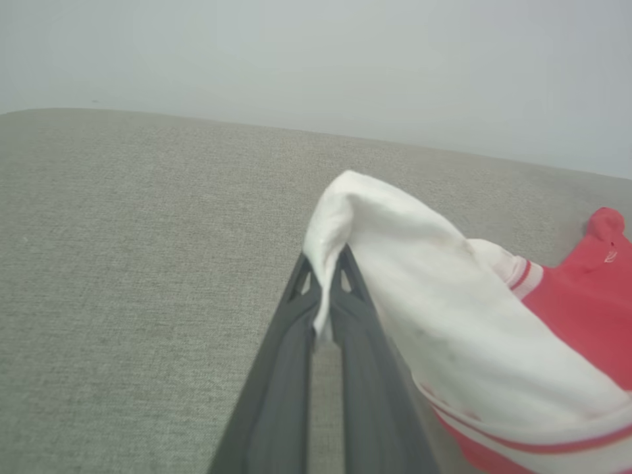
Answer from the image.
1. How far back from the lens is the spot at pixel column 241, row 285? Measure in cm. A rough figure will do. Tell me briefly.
That's 21 cm.
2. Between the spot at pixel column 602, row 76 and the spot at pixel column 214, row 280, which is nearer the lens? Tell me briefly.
I'd say the spot at pixel column 214, row 280.
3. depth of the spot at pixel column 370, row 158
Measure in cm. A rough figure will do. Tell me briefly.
It's about 37 cm away.
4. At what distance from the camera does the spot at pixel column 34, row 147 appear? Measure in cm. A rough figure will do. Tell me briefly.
Depth: 32 cm.
